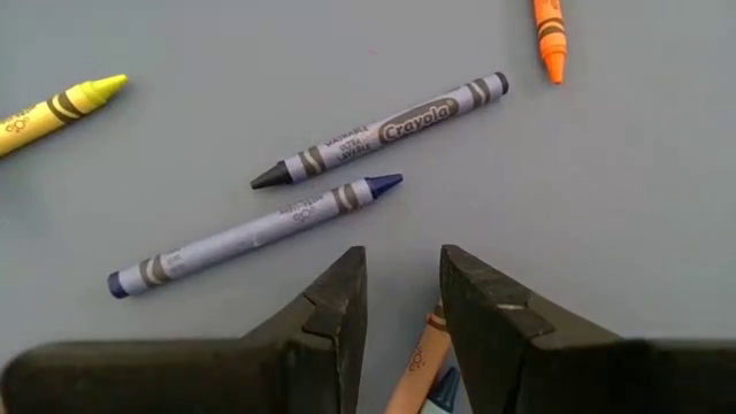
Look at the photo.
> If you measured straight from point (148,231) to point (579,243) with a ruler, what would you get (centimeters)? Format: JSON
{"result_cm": 13.8}
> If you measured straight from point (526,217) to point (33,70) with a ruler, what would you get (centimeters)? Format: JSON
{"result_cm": 17.6}
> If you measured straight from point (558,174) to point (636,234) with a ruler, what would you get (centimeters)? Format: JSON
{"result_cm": 3.1}
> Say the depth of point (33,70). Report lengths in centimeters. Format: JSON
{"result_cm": 12.9}
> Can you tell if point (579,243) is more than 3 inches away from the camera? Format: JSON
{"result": true}
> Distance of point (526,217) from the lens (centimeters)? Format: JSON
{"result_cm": 12.3}
